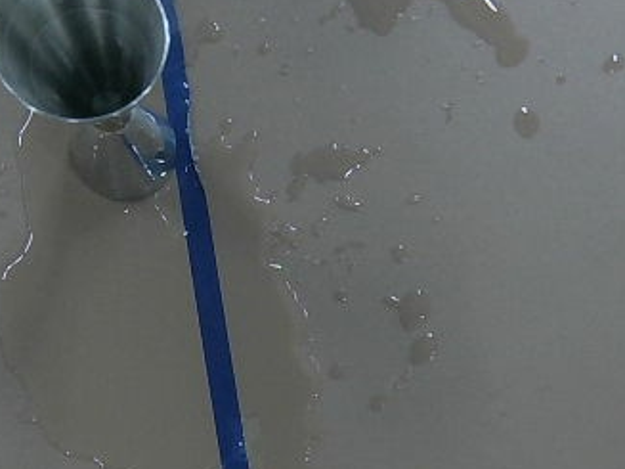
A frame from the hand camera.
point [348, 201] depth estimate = 36.7 cm
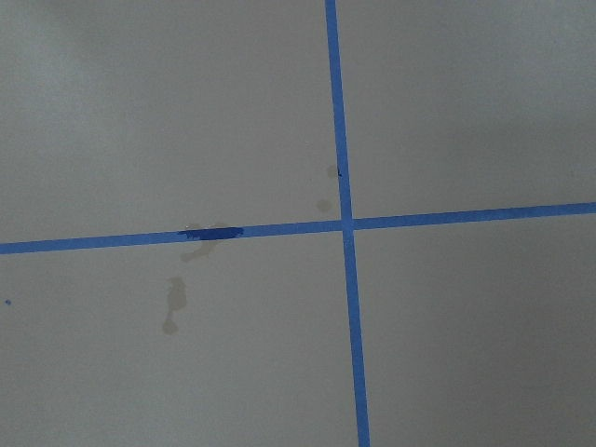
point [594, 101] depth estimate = 39.2 cm
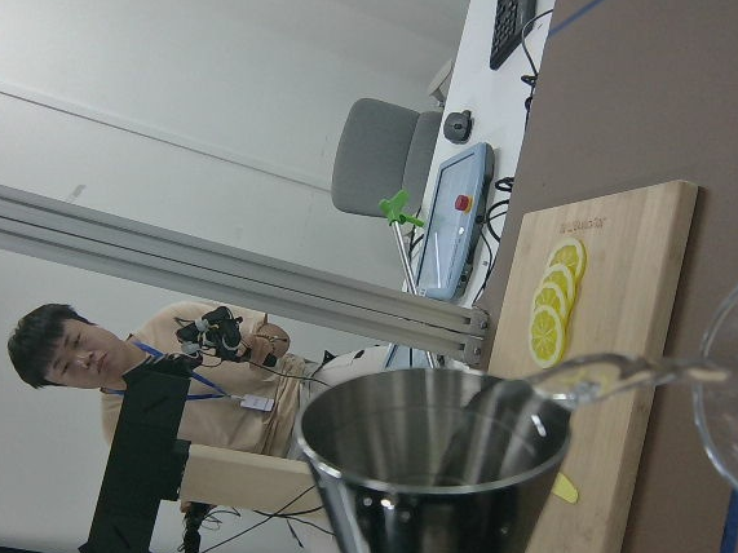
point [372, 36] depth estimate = 278.2 cm
